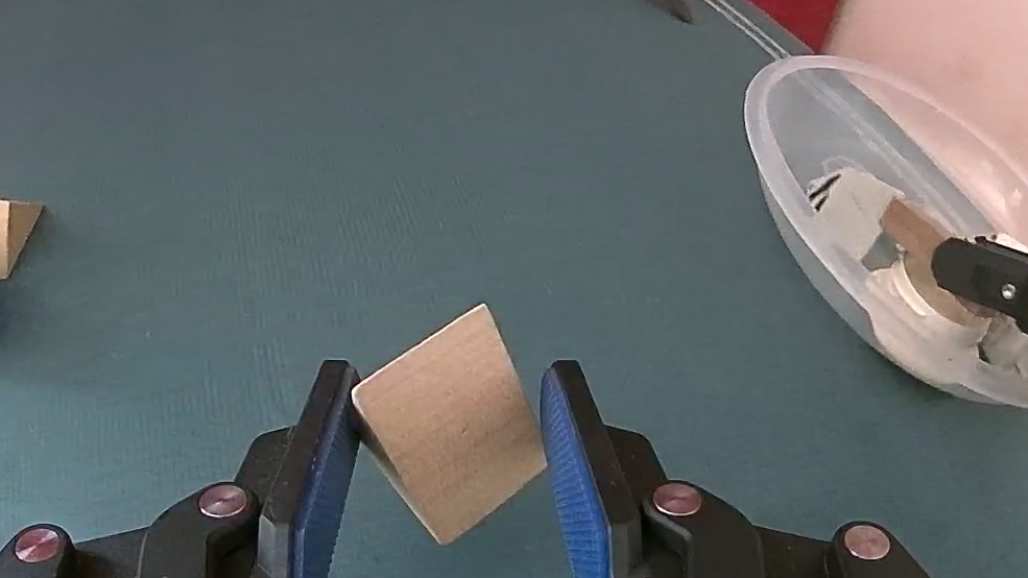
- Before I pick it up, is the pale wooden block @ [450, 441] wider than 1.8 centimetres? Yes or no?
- yes
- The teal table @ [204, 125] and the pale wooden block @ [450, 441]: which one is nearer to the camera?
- The pale wooden block is closer to the camera.
